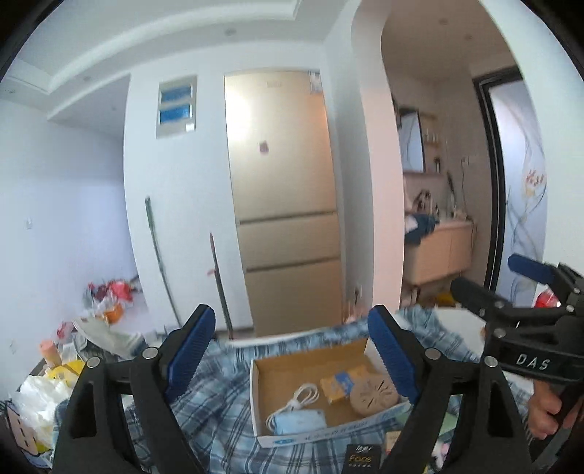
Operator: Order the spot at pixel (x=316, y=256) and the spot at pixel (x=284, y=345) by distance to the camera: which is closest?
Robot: spot at pixel (x=284, y=345)
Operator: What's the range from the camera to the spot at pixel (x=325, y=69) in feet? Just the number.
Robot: 4.7
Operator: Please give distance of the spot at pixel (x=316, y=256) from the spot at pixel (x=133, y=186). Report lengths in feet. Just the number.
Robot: 4.8
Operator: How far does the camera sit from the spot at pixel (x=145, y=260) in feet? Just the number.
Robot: 4.9
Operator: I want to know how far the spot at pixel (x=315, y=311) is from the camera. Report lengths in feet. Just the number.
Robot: 4.0
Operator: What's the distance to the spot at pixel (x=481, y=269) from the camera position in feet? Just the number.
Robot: 4.9
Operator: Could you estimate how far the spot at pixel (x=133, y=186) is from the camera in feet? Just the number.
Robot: 4.5
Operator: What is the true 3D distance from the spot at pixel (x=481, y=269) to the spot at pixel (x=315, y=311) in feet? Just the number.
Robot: 5.3
